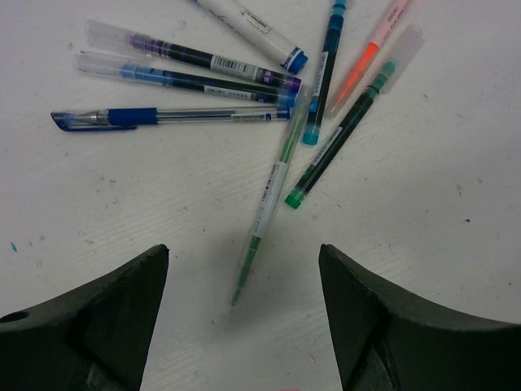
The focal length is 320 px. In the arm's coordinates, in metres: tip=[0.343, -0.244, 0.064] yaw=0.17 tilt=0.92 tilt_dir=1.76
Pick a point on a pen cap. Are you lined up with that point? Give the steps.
Pen cap: pixel (409, 42)
Where the gripper would land if it went straight down: (252, 243)
Gap right in the picture ≈ 0.103 m
Gap up in the picture ≈ 0.133 m
Picture right, in the arm's axes = (cos(yaw), sin(yaw)) = (cos(0.17), sin(0.17)) = (0.986, 0.169)
Picture up, in the arm's axes = (-sin(yaw), cos(yaw)) = (-0.169, 0.986)
Move = gap right * picture right + gap up * picture up = 0.103 * (0.986, 0.169) + 0.133 * (-0.169, 0.986) = (0.079, 0.149) m
Target = tip + move = (0.343, -0.244) + (0.079, 0.149) = (0.422, -0.095) m
Distance to move = sqrt(0.079^2 + 0.149^2) = 0.169 m
Lined up (within 0.02 m)? 0.169 >= 0.02, so no
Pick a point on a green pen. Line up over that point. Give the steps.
Green pen: pixel (299, 117)
Where the gripper would land if it went straight down: (252, 243)
Gap right in the picture ≈ 0.029 m
Gap up in the picture ≈ 0.079 m
Picture right, in the arm's axes = (cos(yaw), sin(yaw)) = (cos(0.17), sin(0.17)) = (0.986, 0.169)
Picture up, in the arm's axes = (-sin(yaw), cos(yaw)) = (-0.169, 0.986)
Move = gap right * picture right + gap up * picture up = 0.029 * (0.986, 0.169) + 0.079 * (-0.169, 0.986) = (0.015, 0.083) m
Target = tip + move = (0.343, -0.244) + (0.015, 0.083) = (0.358, -0.161) m
Distance to move = sqrt(0.015^2 + 0.083^2) = 0.084 m
Lined up already (within 0.02 m)? 0.084 >= 0.02, so no
